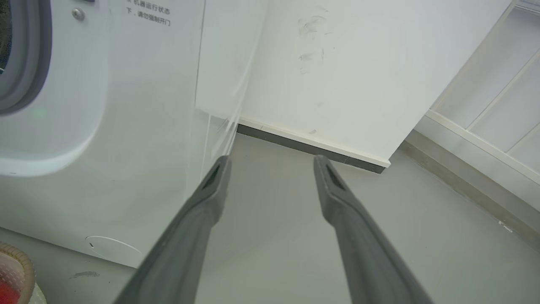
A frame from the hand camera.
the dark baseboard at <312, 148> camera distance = 91.0 centimetres.
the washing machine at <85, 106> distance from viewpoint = 20.4 centimetres.
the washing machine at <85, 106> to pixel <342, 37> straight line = 70.8 centimetres.
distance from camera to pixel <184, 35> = 14.1 centimetres.
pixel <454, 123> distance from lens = 120.4 centimetres.
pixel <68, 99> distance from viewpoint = 20.3 centimetres.
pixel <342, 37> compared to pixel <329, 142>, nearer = Pixel <342, 37>.
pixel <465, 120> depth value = 117.3 centimetres.
